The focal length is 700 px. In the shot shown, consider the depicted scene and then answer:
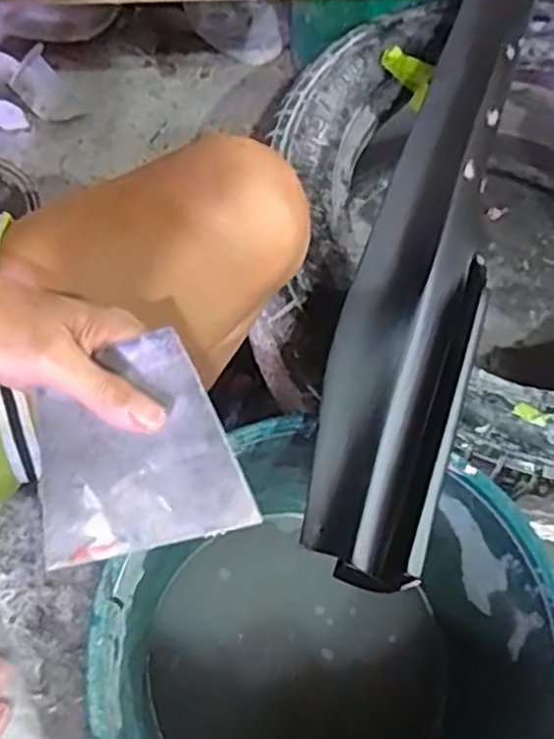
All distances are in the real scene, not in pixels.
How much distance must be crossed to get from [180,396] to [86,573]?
0.492 meters

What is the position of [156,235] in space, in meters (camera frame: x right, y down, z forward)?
(-0.070, -0.076, 0.401)

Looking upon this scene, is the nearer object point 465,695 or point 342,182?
point 465,695

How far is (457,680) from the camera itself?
0.598 metres

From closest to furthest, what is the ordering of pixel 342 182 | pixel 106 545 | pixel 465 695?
1. pixel 106 545
2. pixel 465 695
3. pixel 342 182

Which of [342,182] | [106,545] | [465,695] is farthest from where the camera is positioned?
[342,182]

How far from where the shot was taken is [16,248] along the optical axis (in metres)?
0.415

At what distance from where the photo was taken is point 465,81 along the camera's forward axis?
2.437ft

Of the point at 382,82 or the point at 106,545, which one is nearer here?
the point at 106,545

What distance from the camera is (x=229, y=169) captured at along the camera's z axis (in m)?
0.401

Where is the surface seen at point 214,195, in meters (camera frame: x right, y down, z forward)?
(-0.036, -0.097, 0.396)

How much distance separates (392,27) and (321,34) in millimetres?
196

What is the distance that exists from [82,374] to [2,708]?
0.162 meters

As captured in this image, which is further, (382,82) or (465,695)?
(382,82)

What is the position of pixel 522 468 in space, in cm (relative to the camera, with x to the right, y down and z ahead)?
(20.6, 8.5, 60.8)

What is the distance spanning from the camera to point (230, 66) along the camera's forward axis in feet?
3.494

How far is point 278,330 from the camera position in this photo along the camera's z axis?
0.680 meters

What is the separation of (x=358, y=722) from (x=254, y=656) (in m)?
0.106

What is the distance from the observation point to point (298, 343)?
66.6cm

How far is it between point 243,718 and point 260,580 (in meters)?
0.124

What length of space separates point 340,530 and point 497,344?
55.7 centimetres

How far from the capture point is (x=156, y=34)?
106.7cm

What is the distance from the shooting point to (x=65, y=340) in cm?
31.4
